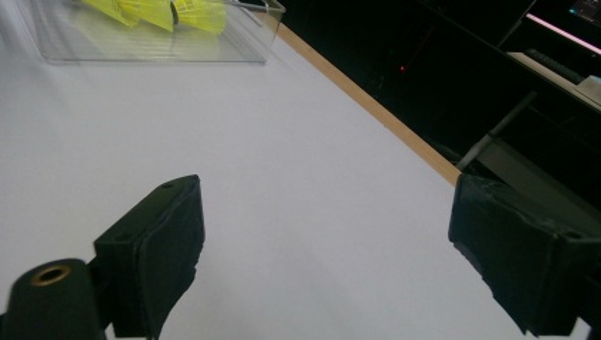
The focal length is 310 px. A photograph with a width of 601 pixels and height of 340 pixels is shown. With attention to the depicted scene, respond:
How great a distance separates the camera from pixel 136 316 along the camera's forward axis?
62mm

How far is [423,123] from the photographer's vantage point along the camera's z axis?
5.988 ft

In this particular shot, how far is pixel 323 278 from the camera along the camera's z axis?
0.738 feet

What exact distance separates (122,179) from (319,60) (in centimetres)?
44.8

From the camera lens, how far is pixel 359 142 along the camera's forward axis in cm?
38.2

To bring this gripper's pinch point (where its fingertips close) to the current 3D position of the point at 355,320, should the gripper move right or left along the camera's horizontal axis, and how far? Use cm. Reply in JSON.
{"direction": "right", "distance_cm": 2.9}

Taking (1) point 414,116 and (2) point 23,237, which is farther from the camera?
(1) point 414,116

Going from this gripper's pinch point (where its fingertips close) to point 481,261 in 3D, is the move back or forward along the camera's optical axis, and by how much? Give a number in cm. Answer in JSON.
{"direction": "back", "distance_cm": 2.9}

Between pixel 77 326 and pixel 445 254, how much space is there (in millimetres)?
310

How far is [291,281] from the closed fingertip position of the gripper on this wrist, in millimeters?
124

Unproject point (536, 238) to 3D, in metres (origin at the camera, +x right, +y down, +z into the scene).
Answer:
(0.051, 0.015, 0.066)

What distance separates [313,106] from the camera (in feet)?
1.324

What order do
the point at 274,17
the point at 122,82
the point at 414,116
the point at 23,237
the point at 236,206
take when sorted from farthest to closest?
the point at 414,116
the point at 274,17
the point at 122,82
the point at 236,206
the point at 23,237

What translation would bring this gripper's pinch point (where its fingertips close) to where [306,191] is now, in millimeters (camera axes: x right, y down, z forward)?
(-2, 14, 171)

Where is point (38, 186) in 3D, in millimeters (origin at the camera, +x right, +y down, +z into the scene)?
(-165, 10, 193)

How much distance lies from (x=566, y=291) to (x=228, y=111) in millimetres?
307

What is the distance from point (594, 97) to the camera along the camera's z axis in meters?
0.957

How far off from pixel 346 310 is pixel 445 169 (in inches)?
12.17

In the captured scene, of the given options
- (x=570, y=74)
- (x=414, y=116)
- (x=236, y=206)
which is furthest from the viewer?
(x=414, y=116)

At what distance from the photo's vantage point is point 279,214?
0.252 meters

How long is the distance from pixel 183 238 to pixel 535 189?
1.759m

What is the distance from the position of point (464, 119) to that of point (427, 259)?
5.159 feet

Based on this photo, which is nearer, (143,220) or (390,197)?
(143,220)

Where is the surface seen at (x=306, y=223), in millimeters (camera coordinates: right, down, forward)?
(6, 44, 256)

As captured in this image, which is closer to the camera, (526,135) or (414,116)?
(526,135)

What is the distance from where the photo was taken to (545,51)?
134.6cm

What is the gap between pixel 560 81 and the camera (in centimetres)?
100.4
